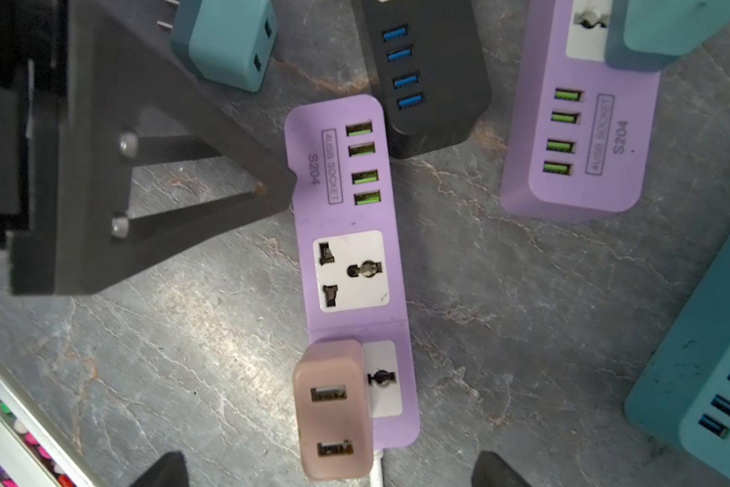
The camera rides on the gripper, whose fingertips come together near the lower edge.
**Question:** Is the socket located at (714,395) rightward of where the gripper currently is? Write 1 for yes and 0 for no.
**Answer:** 1

**Question:** Could you work out the full three-part move from my fingertips to the purple power strip located at (345,214)?
**Answer:** 1.0 centimeters to the right; 4.1 centimeters up; 9.7 centimeters forward

**Question:** In camera terms, does the TCP go up or down to point at the black power strip located at (418,29)?
**Answer:** up

**Question:** What is the distance that the fingertips are from the teal plug located at (221,29)?
**Answer:** 19.6 centimeters

**Question:** For the black power strip located at (418,29), what's the left/right correction for the gripper?
**Answer:** 4.5 centimeters to the right

**Question:** If we only count the gripper's forward direction, how far is the socket located at (714,395) from the fingertips?
**Answer:** 4.8 centimeters

